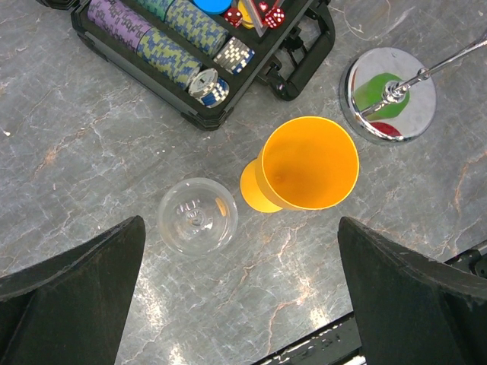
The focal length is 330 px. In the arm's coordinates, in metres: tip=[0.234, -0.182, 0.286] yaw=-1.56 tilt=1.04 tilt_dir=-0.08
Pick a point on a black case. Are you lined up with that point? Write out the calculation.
Black case: at (281, 38)
Spot straight below the gripper: (211, 231)
Error right in the image ≈ 0.081 m
Error up in the image ≈ 0.236 m
Image right, in the arm's axes = (cos(yaw), sin(yaw)) = (cos(-1.56), sin(-1.56)) = (0.011, -1.000)
Image up, in the arm's axes = (-sin(yaw), cos(yaw)) = (1.000, 0.011)
Move = error right × image right + error up × image up = 0.081 × (0.011, -1.000) + 0.236 × (1.000, 0.011) = (0.237, -0.078) m
Target = tip + move = (0.234, -0.182) + (0.237, -0.078) = (0.471, -0.260) m
Distance to move = √(0.237² + (-0.078)²) = 0.250 m
Lined up (within 0.02 m)? 0.250 ≥ 0.02, so no
